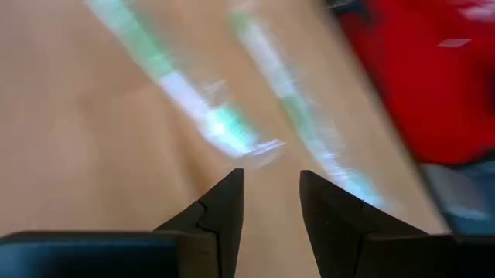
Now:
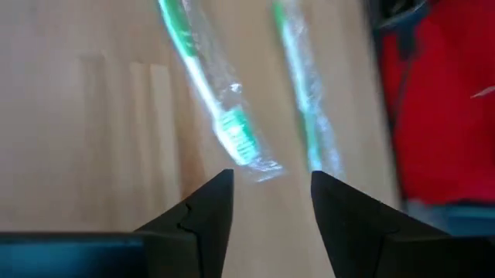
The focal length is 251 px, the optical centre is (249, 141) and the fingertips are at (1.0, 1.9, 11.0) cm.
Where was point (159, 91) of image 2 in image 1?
[151, 109]
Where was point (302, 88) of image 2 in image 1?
[280, 75]
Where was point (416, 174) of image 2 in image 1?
[422, 137]
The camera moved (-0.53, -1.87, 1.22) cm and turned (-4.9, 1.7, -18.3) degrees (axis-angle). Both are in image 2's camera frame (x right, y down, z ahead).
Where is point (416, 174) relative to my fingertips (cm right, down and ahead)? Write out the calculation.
Same point in image 1: (422, 137)
Lens distortion: small
Corrected for the turn = (422, 137) rotated by (4.9, -1.7, 18.3) degrees = (407, 168)
Disparity in x = 407 − 416 = -9 px, too small to triangulate
Estimated depth ≈ 26.9 cm
Right of the camera ≈ 18.1 cm
Down from the camera ≈ 3.6 cm
From the fingertips = (right, down, depth) − fingertips = (18.1, 3.6, 26.9) − (1.0, 1.9, 11.0) = (17.1, 1.7, 15.9) cm
Between the fingers? no
